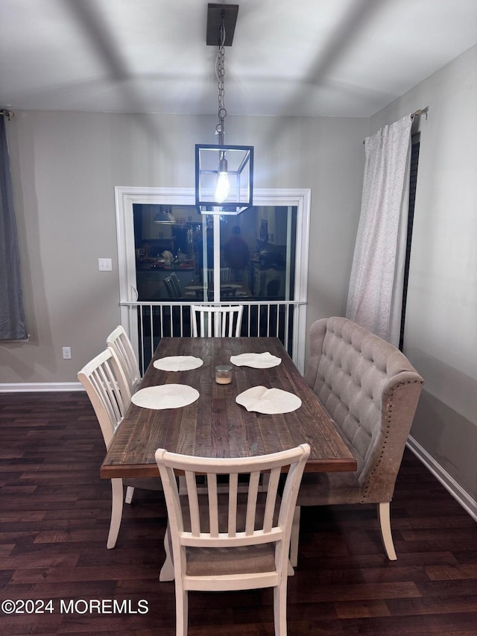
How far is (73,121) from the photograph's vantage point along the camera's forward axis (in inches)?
145

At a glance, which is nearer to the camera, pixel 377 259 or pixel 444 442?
pixel 444 442

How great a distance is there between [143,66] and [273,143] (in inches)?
58.9

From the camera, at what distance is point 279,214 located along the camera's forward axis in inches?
159

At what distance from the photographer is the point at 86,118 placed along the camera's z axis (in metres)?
3.69

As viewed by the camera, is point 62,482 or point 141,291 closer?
point 62,482

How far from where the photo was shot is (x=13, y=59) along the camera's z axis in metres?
2.58

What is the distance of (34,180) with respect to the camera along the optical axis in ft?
12.3

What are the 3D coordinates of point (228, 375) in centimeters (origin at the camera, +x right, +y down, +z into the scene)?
(-5, 31, 226)

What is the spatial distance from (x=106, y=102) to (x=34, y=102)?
60 cm

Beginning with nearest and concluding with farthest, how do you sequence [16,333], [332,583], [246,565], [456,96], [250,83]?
[246,565]
[332,583]
[456,96]
[250,83]
[16,333]

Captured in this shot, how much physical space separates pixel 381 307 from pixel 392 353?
1450mm

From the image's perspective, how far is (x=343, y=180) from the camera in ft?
12.9

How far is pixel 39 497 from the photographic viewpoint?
2.44m

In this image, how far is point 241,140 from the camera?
3.81 meters

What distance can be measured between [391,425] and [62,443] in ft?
7.76

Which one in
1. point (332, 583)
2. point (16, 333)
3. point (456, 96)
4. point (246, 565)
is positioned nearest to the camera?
point (246, 565)

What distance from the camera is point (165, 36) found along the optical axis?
225cm

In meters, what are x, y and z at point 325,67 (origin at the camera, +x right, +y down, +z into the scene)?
(0.55, -1.58, 2.65)

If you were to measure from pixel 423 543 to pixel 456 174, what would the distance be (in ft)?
6.80

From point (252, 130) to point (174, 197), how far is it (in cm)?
93

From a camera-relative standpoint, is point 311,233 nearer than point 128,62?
No

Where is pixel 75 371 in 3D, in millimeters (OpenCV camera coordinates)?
(-1591, 524, 4094)
